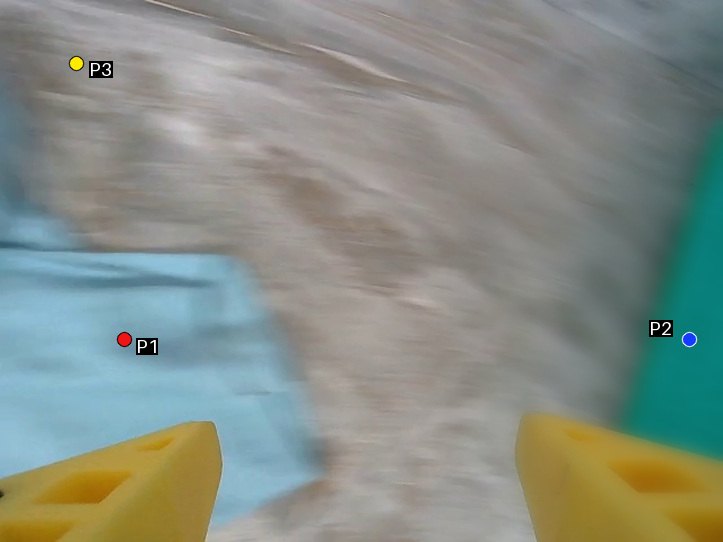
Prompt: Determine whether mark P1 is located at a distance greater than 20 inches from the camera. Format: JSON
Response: {"estimate": false}

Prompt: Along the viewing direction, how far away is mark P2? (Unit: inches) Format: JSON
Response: {"estimate_in": 9.8}

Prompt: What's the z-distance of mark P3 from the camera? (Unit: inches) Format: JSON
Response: {"estimate_in": 9.5}

